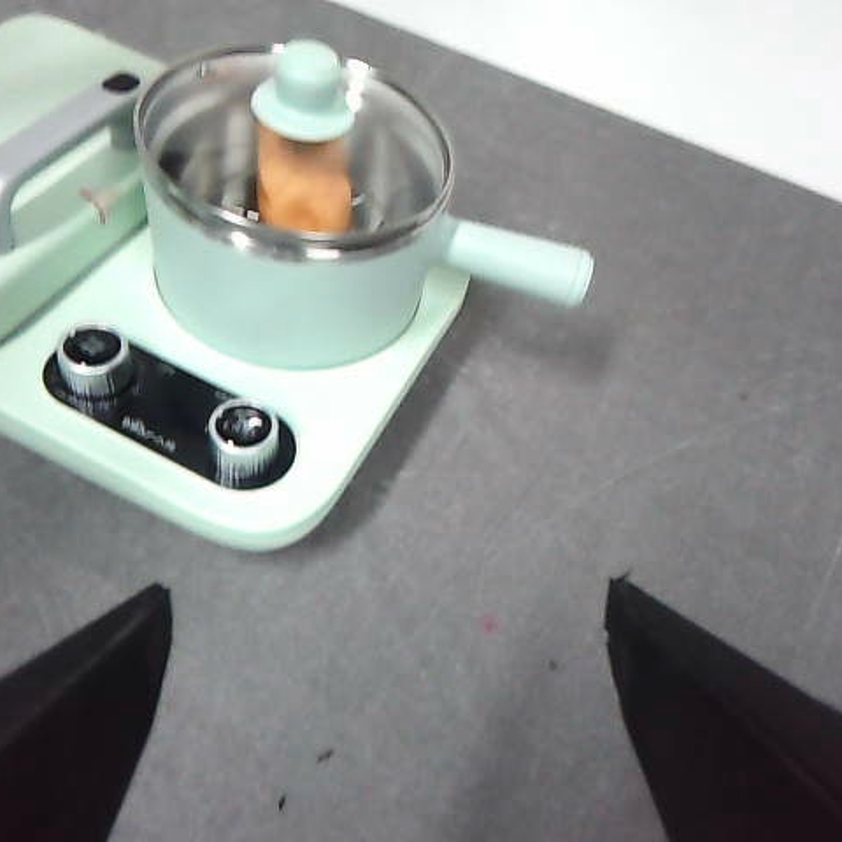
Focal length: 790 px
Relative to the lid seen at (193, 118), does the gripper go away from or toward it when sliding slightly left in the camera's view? toward
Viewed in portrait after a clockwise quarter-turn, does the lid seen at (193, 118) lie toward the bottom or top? top
